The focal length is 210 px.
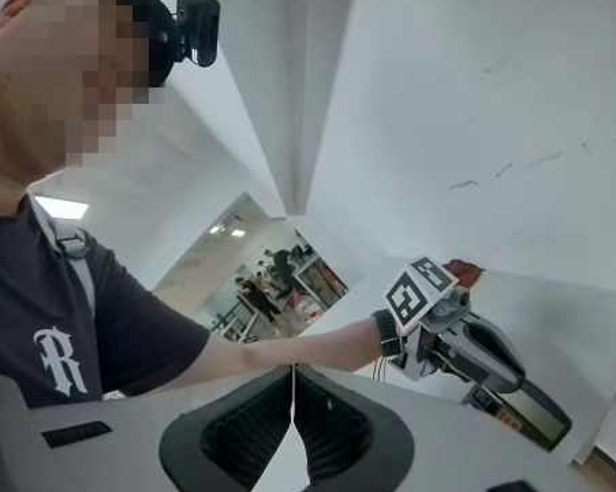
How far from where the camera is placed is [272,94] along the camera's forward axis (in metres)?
0.489

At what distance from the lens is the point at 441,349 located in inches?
8.03

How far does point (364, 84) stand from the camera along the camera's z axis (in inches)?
13.26

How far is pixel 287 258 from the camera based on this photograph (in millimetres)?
4630

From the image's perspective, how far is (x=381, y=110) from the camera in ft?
1.190

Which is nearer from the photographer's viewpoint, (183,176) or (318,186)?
(318,186)

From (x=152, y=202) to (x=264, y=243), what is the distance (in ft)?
8.870

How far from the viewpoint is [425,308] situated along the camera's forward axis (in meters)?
0.210

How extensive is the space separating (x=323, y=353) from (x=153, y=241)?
10.372ft

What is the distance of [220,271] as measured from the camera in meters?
4.746

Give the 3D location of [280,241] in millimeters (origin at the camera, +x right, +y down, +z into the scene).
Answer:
(-644, -118, 4857)

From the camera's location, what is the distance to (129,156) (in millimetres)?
1800

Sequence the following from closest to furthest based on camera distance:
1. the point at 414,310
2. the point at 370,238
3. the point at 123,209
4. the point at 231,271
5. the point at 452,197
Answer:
the point at 414,310 < the point at 452,197 < the point at 370,238 < the point at 123,209 < the point at 231,271

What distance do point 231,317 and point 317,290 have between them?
2413 millimetres

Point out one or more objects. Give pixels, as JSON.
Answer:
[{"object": "calculator", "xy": [537, 414]}]

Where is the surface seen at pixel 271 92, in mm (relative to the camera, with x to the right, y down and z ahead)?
(-88, -405, 474)

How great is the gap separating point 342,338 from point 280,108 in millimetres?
641

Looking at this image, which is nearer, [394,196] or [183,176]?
[394,196]
